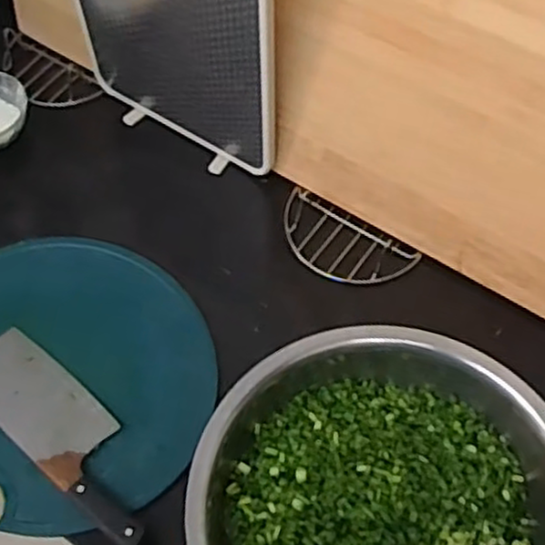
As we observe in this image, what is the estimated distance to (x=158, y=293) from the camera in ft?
2.771

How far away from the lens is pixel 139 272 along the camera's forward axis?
85.5 cm

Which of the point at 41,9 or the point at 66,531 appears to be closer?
the point at 66,531

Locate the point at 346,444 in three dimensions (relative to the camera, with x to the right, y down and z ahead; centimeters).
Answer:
(7.0, 16.1, 66.8)

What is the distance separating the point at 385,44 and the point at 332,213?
228mm

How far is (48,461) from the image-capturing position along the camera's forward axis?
712 millimetres

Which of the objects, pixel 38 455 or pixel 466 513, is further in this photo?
pixel 38 455

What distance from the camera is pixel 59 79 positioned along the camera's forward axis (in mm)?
1029

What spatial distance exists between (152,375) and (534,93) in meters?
0.476

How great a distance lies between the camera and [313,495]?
0.631m

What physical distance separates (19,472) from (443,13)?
59.6cm

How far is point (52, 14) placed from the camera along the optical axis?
1.019 m

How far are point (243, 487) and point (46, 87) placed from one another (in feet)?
2.125

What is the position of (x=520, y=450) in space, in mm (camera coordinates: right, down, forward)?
(242, 174, 700)

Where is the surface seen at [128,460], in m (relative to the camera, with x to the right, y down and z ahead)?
(-0.149, 0.195, 0.731)

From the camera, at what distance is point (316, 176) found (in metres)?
0.891

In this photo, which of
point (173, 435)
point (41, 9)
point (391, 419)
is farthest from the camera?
point (41, 9)

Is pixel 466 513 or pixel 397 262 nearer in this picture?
pixel 466 513

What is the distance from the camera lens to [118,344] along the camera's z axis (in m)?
0.813

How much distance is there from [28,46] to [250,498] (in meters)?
0.753

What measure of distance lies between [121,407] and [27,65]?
21.99 inches

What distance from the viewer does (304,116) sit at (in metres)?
0.847

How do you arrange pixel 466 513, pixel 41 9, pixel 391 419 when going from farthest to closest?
pixel 41 9, pixel 391 419, pixel 466 513
